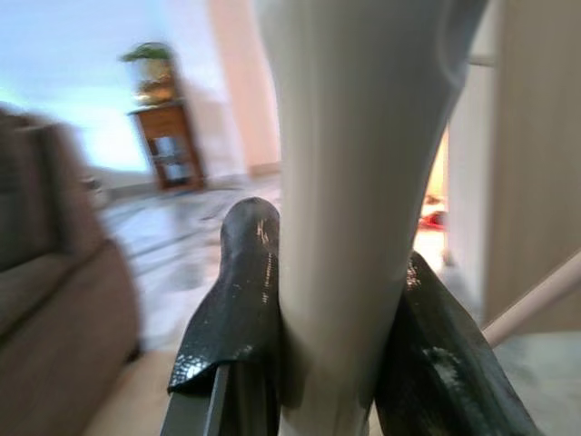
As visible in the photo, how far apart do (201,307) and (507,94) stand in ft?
3.171

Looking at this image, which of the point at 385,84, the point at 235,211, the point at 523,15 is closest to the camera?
the point at 385,84

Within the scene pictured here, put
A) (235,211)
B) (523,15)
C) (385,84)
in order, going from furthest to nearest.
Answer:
(523,15)
(235,211)
(385,84)

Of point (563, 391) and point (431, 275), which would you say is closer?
point (431, 275)

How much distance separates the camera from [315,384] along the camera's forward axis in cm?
6.6

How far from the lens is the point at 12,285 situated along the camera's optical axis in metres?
0.810

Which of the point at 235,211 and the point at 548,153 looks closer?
the point at 235,211

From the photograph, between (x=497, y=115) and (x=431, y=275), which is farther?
(x=497, y=115)

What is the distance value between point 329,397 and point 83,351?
1084 millimetres

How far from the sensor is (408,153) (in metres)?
0.059

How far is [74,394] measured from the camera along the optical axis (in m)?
0.913

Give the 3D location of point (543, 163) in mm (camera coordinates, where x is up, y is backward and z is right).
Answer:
(121, -871, 591)

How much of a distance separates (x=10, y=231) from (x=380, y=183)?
1.035 metres

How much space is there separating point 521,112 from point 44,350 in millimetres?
1223

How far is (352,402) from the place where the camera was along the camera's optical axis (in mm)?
70

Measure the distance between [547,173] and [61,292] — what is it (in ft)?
3.987

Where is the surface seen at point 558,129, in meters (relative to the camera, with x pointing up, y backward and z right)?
(0.197, -0.843, 0.607)

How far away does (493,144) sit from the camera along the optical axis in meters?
0.872

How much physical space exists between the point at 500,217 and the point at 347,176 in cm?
101.4

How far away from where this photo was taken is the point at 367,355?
6.3 cm

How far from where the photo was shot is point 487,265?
99.1 cm

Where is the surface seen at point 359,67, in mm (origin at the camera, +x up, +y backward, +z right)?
(21, -51, 9)

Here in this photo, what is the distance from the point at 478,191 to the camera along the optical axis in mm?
966
